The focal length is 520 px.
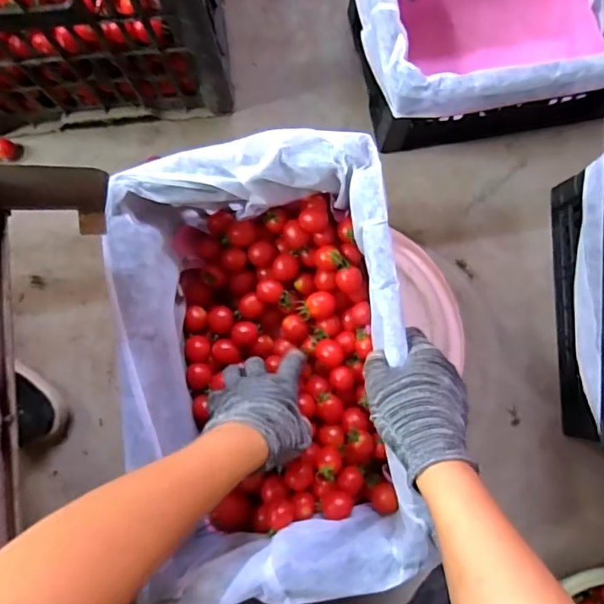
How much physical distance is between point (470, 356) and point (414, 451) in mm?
377

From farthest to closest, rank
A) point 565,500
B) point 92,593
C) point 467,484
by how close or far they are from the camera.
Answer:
1. point 565,500
2. point 467,484
3. point 92,593

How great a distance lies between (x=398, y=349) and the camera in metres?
0.420

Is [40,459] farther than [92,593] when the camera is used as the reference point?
Yes

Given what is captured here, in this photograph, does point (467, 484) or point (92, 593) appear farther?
point (467, 484)

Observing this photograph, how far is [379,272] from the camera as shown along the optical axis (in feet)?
1.405

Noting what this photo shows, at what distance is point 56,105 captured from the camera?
2.307 ft

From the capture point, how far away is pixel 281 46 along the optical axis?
0.758m

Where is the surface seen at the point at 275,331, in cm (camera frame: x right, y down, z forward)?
(-2.6, 3.1, 55.6)

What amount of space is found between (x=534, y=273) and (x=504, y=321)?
8.4 cm

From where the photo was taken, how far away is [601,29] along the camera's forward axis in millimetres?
676

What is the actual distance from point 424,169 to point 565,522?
52.6 centimetres

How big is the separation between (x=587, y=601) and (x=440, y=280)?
430mm

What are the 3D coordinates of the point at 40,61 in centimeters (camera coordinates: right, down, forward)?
(-29.7, -27.7, 61.1)

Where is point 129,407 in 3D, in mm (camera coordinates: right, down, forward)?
(-140, 86, 438)

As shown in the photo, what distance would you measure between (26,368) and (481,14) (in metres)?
0.802

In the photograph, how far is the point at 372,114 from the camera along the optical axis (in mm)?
734

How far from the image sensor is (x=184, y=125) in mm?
748

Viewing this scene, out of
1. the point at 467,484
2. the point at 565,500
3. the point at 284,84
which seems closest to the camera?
the point at 467,484

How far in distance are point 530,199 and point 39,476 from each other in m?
0.760

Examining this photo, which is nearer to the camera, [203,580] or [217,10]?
[203,580]

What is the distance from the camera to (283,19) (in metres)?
0.764

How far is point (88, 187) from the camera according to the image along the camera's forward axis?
0.385 metres
